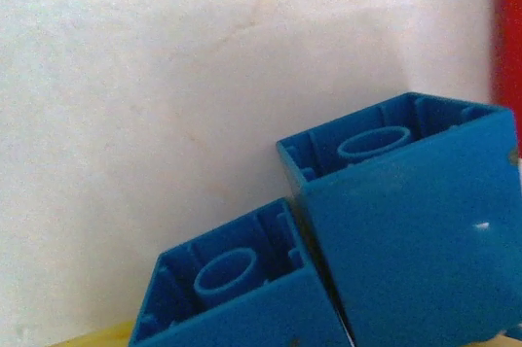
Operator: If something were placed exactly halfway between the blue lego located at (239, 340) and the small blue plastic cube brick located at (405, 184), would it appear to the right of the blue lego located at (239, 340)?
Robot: Yes.
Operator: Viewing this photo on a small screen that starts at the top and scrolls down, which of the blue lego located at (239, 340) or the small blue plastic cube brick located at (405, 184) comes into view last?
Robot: The blue lego.
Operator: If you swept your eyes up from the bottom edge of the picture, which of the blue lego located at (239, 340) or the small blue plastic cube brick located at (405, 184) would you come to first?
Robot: The blue lego.
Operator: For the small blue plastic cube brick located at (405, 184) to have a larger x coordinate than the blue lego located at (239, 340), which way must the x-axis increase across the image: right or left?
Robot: Right.
